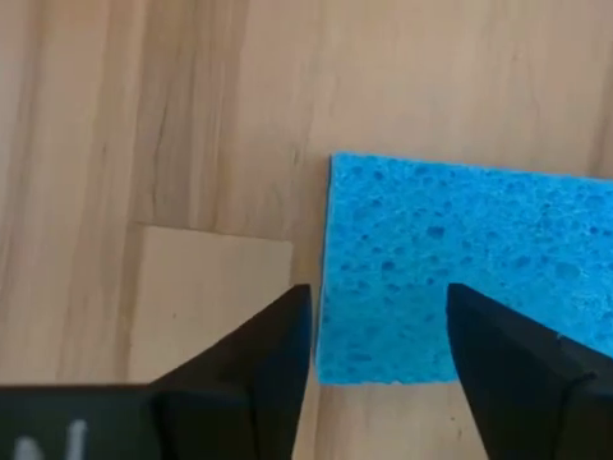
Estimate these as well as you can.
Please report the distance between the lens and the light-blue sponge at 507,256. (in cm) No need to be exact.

11 centimetres

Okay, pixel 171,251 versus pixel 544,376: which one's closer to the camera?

pixel 544,376

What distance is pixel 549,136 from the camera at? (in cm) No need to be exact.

13 centimetres

